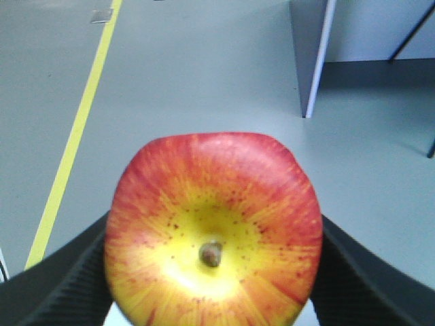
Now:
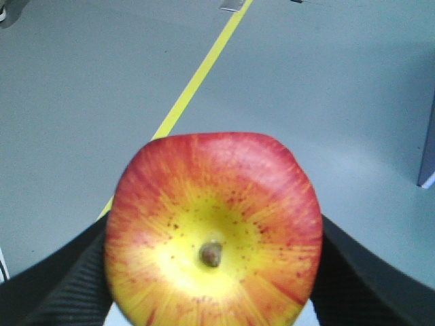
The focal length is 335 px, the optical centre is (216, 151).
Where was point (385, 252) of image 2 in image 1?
hidden
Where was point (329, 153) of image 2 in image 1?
[229, 117]
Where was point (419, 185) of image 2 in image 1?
[304, 116]
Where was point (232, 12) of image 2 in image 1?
[104, 23]
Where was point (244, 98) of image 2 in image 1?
[140, 94]
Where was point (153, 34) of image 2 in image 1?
[30, 63]
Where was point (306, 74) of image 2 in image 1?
[188, 58]
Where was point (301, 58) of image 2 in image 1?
[179, 46]
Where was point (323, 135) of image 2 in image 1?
[219, 104]
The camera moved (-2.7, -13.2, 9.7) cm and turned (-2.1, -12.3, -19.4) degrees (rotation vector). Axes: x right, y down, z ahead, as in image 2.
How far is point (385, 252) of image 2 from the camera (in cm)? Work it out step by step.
In image 1: hidden, so can't triangulate
Depth by eye ~ 109.4 cm
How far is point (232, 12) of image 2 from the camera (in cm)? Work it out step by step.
In image 1: (104, 23)
Lens distortion: small
Corrected for the turn = (104, 23) rotated by (2.1, 12.3, 19.4) degrees = (226, -4)
Shift in y = -4 - 12 = -16 px
Pixels from centre = -4 - 151 = -155 px
Depth = (focal length * move down - pixels from centre * move ahead) / shift = (335 * (-13.2) - (-155) * 9.7) / (-16) = (-4422 - (-1503.5)) / (-16) = -2918.5 / (-16) = 182.4 cm
